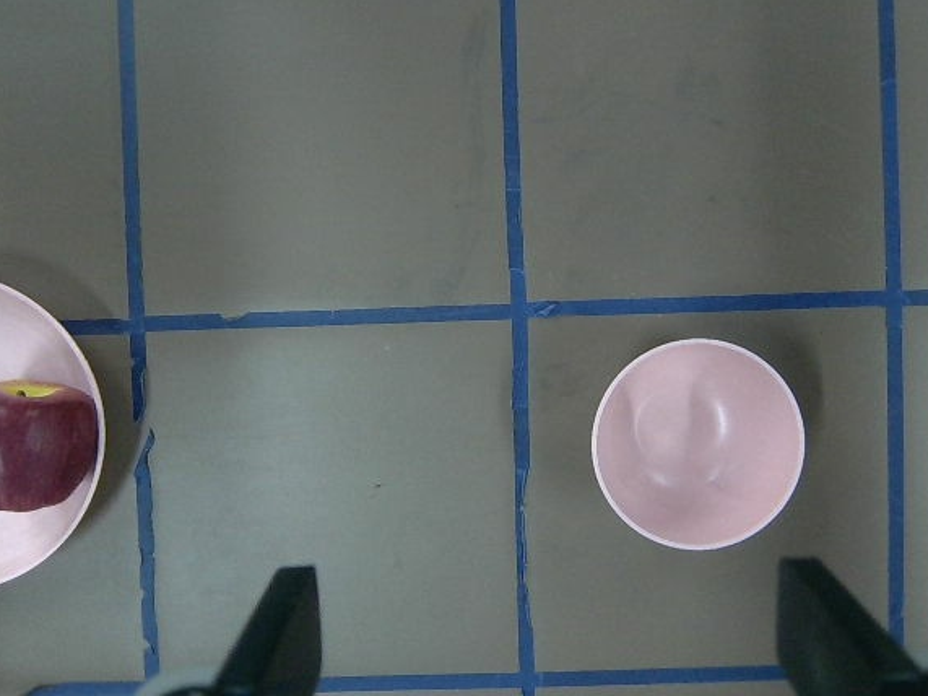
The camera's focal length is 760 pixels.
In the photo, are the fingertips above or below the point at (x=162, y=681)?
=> above
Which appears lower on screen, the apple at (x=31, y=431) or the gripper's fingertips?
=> the gripper's fingertips
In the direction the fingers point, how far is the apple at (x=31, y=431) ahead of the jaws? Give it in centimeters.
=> 24.2cm
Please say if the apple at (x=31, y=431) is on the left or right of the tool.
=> left
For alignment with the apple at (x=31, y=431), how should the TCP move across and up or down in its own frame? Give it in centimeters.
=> left 26.1cm, down 3.5cm
